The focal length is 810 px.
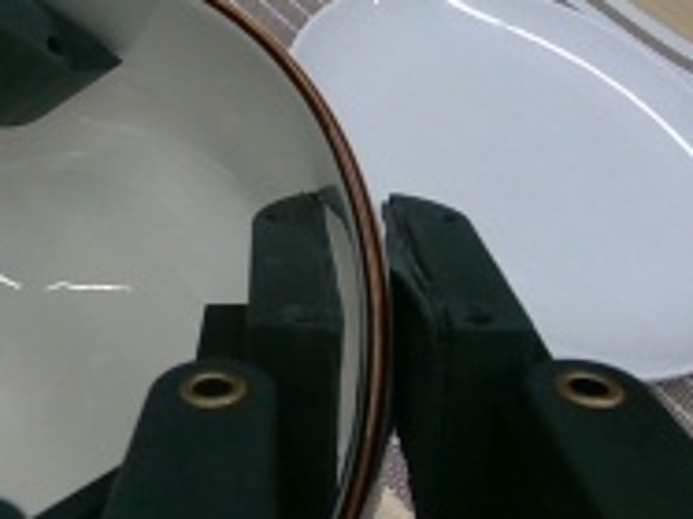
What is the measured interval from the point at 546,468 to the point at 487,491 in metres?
0.013

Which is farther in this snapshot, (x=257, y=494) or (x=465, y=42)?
(x=465, y=42)

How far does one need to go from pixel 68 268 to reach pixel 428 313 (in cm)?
8.5

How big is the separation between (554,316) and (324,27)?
144 mm

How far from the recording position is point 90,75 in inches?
4.19

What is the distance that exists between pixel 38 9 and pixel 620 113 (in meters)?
0.305

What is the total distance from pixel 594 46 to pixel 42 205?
300 millimetres

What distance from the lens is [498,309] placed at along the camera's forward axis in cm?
7.4

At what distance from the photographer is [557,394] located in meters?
0.067

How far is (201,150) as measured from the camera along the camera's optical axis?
12.2cm

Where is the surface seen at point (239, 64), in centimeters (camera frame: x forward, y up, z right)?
(9.7, 2.4, -1.3)

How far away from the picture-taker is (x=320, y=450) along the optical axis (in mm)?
72

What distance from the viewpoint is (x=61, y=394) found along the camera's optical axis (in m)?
0.137

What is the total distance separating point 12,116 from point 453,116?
0.240 metres

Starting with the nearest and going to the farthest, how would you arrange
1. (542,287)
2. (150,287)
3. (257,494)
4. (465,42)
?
(257,494), (150,287), (542,287), (465,42)

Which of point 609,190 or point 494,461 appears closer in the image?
point 494,461

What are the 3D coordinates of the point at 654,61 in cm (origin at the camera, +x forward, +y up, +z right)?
(37.0, 9.0, 13.8)

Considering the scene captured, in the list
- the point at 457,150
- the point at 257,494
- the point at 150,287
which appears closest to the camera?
the point at 257,494

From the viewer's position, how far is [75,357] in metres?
0.137

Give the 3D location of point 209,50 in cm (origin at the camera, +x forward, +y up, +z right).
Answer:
(9.9, 2.6, -1.7)

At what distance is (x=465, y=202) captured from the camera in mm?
302

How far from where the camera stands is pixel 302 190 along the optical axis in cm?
10.3

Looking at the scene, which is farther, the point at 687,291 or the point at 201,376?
the point at 687,291
